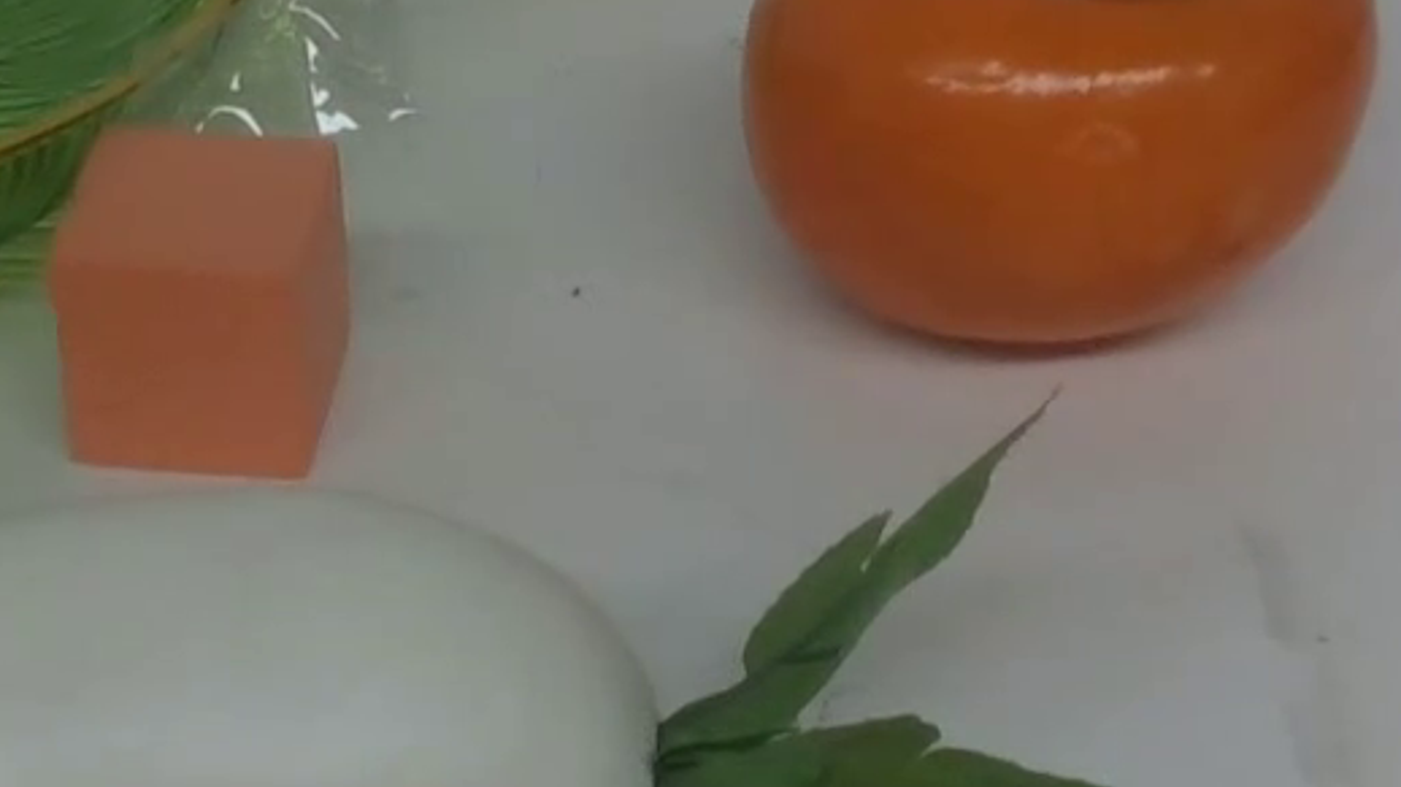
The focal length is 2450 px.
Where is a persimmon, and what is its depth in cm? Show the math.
Pixel: (1064, 39)
Edge pixels: (748, 129), (1374, 51)
Apparent size = √((1374 − 748)² + (129 − 51)²) = 631 px
True size ≈ 8.5 cm
Distance from the camera = focal length × true size / apparent size = 2450 × 8.5 / 631 = 33.0 cm
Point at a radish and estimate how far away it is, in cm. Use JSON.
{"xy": [160, 764], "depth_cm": 25.9}
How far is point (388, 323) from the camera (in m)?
0.381
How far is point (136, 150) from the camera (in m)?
0.353
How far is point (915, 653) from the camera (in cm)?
32.4
